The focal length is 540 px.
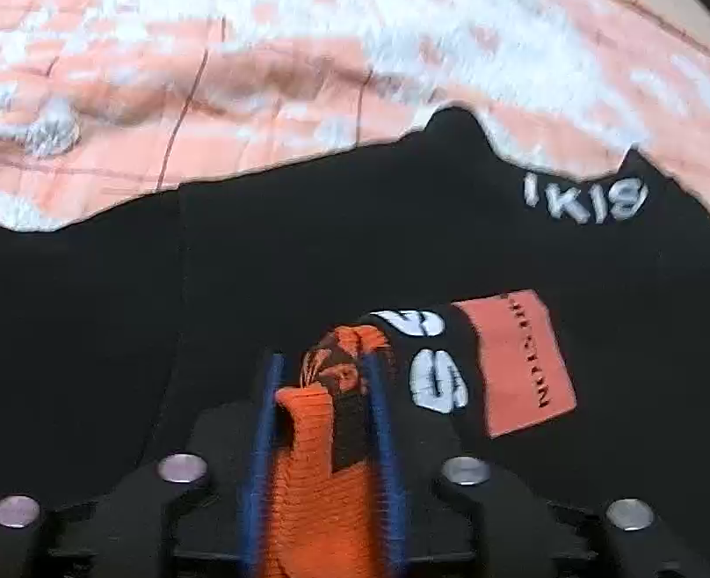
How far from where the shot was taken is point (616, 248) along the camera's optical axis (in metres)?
0.233

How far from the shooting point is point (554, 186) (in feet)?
0.796

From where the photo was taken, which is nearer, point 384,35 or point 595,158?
point 384,35

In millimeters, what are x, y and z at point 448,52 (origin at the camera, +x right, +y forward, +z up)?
(56, 292, 136)

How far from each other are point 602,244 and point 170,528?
0.221 m

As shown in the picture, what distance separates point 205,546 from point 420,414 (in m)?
0.049

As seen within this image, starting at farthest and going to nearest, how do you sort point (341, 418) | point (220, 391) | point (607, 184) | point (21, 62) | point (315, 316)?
point (607, 184) → point (21, 62) → point (315, 316) → point (220, 391) → point (341, 418)

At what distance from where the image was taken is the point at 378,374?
0.116m

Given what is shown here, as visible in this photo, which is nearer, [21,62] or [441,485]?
[441,485]

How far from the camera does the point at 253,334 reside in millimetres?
158

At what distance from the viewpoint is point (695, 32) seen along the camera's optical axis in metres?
0.551

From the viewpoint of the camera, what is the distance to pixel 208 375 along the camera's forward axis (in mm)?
147

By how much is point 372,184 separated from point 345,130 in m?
0.049

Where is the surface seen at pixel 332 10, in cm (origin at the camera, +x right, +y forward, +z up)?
(-1.2, 28.9, 16.2)

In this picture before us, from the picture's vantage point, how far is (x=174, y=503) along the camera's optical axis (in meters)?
0.074

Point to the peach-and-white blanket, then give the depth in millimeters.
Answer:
[146,29], 237 millimeters

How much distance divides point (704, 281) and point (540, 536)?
236 mm

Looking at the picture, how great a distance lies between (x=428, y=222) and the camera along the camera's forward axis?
202 millimetres
